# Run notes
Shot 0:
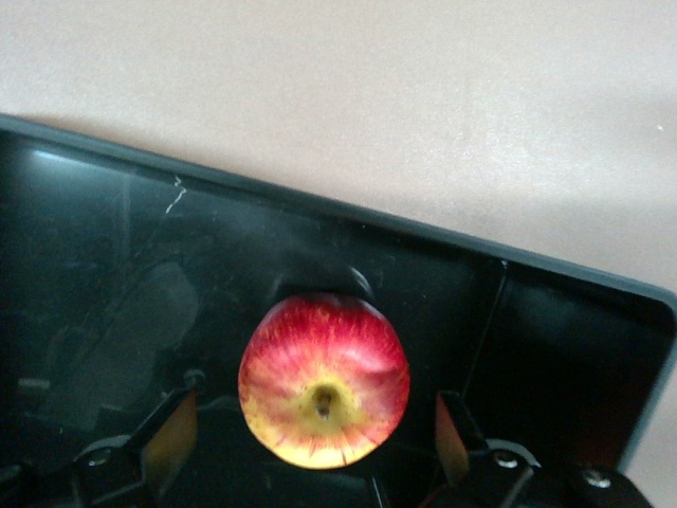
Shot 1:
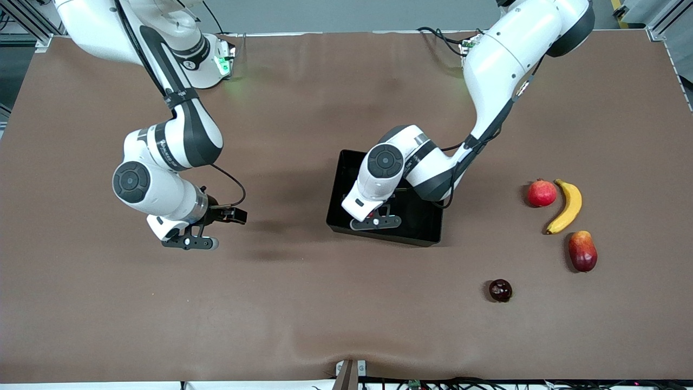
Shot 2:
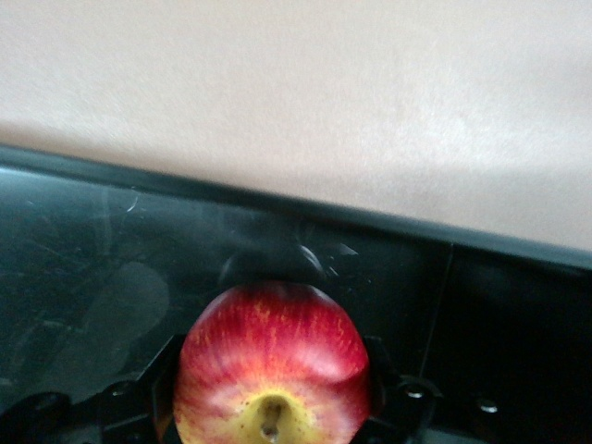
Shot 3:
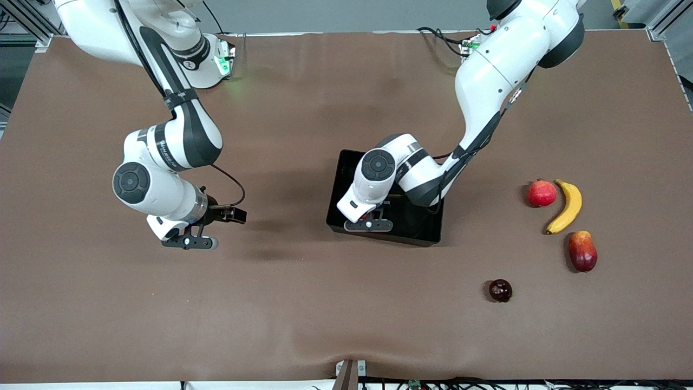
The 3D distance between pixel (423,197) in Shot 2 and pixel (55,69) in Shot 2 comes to 0.186 m.
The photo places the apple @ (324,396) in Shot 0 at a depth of 0.165 m.
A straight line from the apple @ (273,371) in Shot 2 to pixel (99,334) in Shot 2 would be 0.117 m long.
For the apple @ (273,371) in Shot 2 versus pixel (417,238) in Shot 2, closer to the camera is the apple @ (273,371) in Shot 2.
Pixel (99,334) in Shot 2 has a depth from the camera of 0.183 m.
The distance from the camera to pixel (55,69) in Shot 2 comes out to 0.164 m.
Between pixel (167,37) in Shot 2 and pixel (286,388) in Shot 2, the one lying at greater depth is pixel (167,37) in Shot 2.
